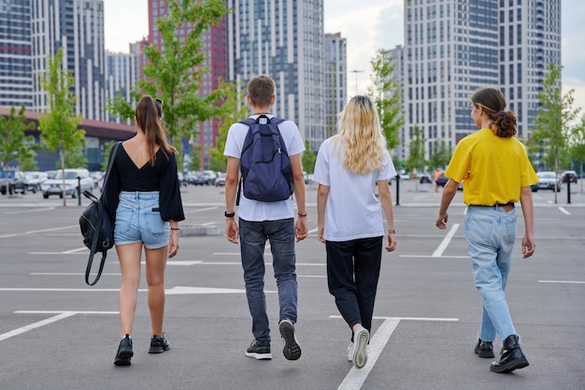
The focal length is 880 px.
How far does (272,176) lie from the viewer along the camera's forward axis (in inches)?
236

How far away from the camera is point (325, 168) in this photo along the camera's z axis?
6039 mm

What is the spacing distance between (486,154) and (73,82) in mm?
38169

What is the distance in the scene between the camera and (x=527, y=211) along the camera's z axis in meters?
6.04

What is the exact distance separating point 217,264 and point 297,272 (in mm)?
1733

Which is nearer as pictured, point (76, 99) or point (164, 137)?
point (164, 137)

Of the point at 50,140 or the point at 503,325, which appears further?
the point at 50,140

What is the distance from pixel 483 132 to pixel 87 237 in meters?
2.79

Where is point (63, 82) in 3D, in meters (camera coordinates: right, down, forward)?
(-10.43, -5.10, 40.25)

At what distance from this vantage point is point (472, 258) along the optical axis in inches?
234

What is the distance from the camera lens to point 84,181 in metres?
50.2

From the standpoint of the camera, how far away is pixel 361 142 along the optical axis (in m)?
5.95

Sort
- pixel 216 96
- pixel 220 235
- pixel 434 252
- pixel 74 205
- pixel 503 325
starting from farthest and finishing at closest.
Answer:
pixel 74 205 → pixel 216 96 → pixel 220 235 → pixel 434 252 → pixel 503 325

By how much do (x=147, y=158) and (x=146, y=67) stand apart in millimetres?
17554

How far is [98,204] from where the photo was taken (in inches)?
239

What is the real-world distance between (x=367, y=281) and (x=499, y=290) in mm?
879

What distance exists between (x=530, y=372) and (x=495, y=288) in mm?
575

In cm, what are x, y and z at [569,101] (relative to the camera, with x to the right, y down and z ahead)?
(1351, -456, 4316)

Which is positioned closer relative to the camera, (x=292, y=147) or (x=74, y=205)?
(x=292, y=147)

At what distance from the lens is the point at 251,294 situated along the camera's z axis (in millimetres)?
6141

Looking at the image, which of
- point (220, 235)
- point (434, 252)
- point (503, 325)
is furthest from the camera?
point (220, 235)

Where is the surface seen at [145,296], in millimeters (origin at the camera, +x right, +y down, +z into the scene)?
(-1575, 1080, 9469)

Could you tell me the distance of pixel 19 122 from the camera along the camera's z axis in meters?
54.2
